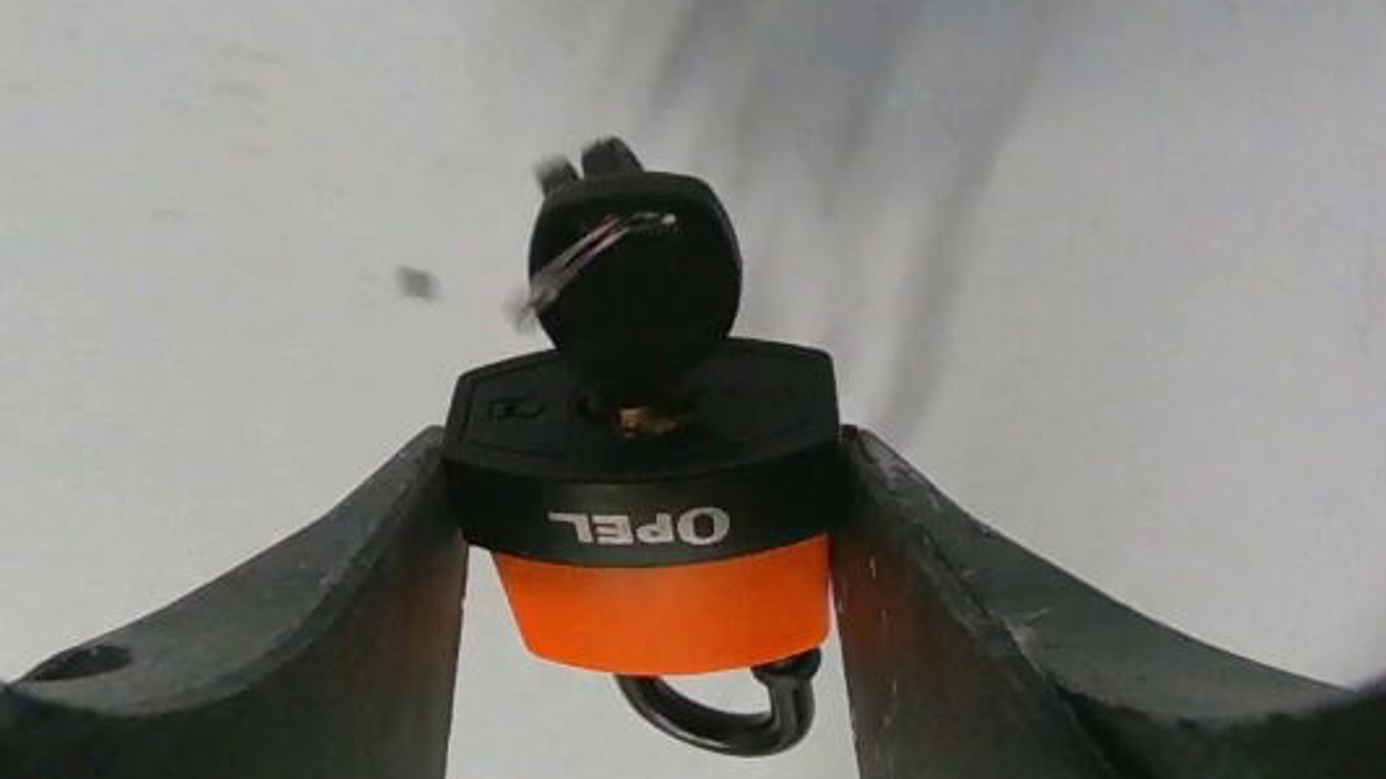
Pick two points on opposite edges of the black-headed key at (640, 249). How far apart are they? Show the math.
Actual size ≈ 2.4 cm
Opposite edges: (543, 328), (712, 193)
Apparent size = √((712 − 543)² + (328 − 193)²) = 216 px
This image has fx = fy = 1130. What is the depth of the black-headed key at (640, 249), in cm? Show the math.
Distance from the camera = focal length × actual size / apparent size = 1130 × 2.4 / 216 = 12.6 cm
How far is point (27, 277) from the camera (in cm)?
21.5
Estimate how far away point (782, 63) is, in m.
0.190
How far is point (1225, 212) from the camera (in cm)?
18.8
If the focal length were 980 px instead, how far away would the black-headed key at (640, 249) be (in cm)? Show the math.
Distance from the camera = focal length × actual size / apparent size = 980 × 2.4 / 216 = 10.9 cm
